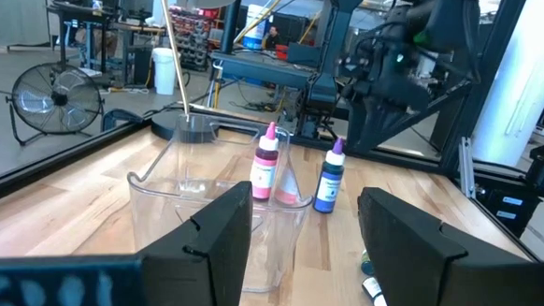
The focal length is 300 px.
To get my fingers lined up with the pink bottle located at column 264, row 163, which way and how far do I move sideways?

left by 1.4in

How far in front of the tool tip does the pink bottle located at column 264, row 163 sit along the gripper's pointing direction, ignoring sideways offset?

11.9in

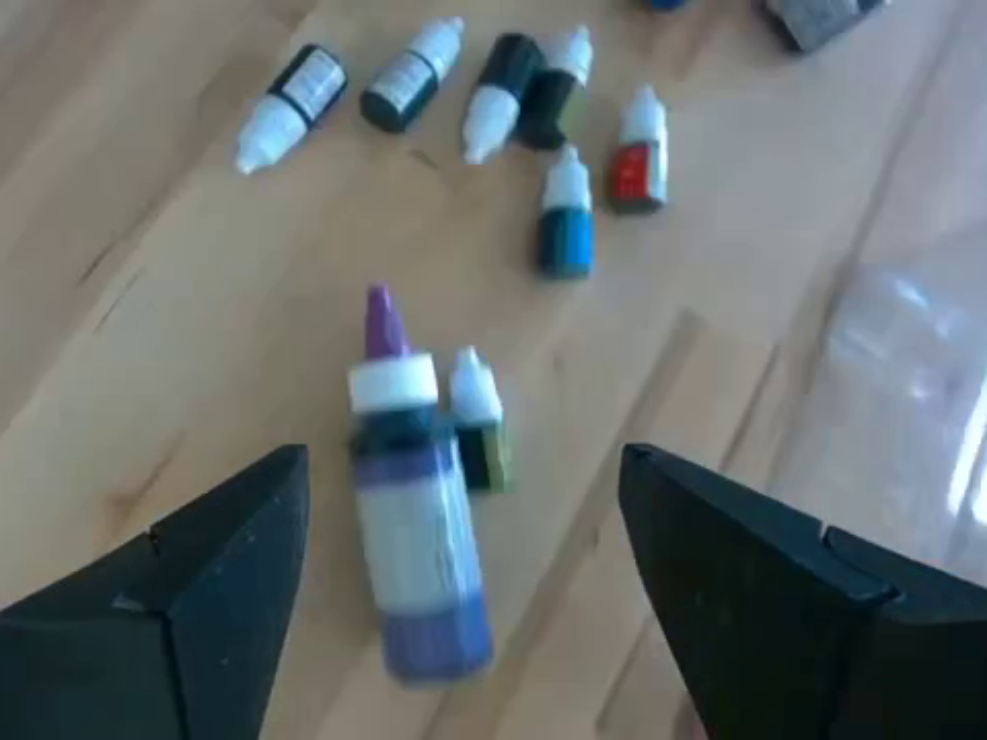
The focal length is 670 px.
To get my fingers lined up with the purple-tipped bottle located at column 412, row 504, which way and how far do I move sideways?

left by 0.5in

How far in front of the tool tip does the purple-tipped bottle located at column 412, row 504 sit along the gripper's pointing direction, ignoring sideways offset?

3.0in

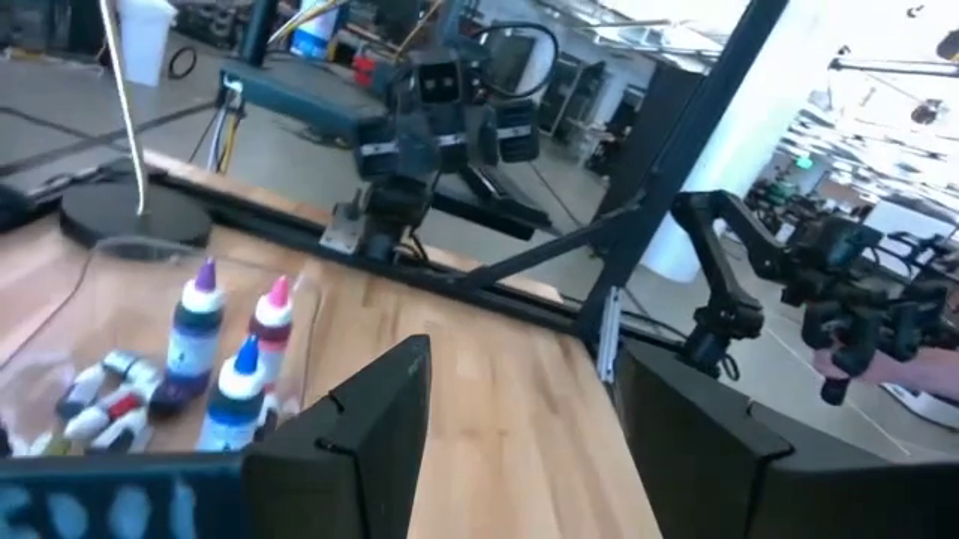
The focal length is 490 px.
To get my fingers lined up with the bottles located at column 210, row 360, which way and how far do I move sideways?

left by 9.4in

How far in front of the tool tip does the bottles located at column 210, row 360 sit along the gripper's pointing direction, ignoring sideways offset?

10.1in

